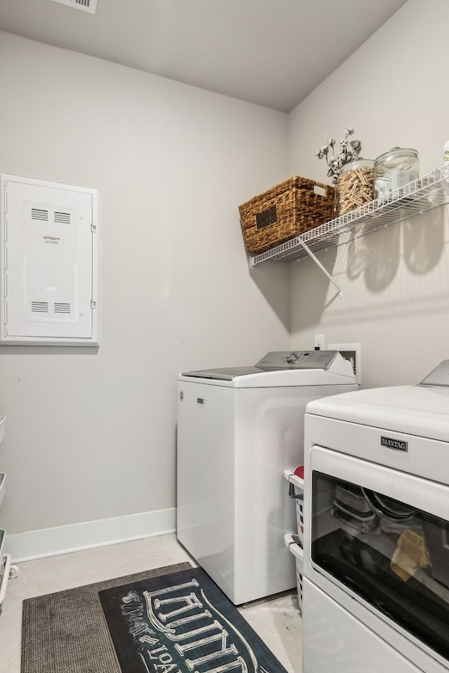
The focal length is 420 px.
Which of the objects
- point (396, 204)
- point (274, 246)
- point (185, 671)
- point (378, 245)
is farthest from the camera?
point (274, 246)

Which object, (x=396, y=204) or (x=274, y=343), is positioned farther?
(x=274, y=343)

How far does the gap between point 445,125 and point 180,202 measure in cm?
134

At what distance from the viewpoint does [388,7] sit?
6.48ft

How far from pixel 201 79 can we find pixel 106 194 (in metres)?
0.89

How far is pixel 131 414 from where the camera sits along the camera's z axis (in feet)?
7.44

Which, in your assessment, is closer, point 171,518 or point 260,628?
point 260,628

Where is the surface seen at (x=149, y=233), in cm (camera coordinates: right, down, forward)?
(-43, -58, 236)

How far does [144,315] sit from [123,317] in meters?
0.12

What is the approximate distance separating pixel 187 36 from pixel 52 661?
8.95 ft

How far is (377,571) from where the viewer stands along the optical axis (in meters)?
1.00

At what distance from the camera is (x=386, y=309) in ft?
6.47

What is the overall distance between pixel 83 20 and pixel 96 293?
127 cm

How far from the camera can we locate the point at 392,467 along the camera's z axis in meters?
0.95

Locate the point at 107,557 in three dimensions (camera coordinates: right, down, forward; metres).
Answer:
(-0.60, 1.13, 2.04)

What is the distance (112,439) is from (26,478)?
1.50 feet

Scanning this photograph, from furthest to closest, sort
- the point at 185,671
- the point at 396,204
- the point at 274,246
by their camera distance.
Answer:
1. the point at 274,246
2. the point at 396,204
3. the point at 185,671

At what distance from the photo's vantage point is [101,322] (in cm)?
220

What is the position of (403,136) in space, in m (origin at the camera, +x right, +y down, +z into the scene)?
(0.79, -0.88, 1.92)

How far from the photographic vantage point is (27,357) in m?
2.04

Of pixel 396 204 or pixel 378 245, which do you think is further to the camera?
pixel 378 245

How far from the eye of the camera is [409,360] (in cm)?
183

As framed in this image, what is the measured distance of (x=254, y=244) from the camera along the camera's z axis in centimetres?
248
